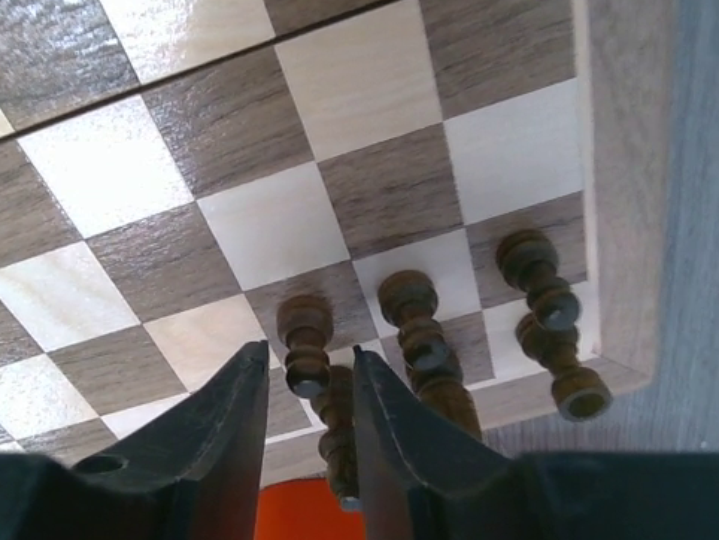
[request] Work out how far pixel (573, 181) is from the camera's viewpoint. Tell me briefly.
[reply] 14.9cm, roughly.
[request] I want to know how far pixel (534, 282) is from the camera. Answer in a sentence.
[reply] That's 14.7cm.
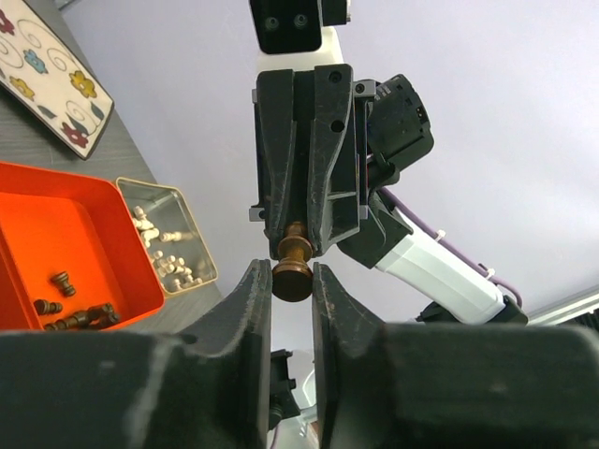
[request] Work out how far pixel (101, 206) is from the camera's viewpoint. Tell me briefly.
[reply] 49.0cm, roughly.
[request] I want to know how far pixel (543, 202) is from the camera. Answer in a sentence.
[reply] That's 72.7cm.
